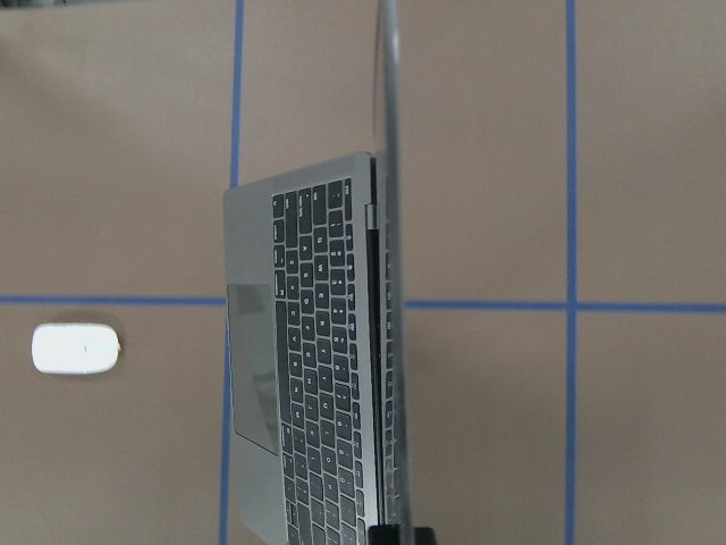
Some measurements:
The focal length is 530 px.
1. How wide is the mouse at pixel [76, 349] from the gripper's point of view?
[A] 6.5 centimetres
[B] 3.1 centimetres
A
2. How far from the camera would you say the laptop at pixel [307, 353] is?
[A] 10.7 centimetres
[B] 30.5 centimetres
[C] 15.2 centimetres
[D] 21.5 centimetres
B
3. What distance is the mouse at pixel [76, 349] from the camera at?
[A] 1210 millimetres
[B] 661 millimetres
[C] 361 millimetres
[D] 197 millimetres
B
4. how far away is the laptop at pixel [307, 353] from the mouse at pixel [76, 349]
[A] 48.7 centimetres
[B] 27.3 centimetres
A
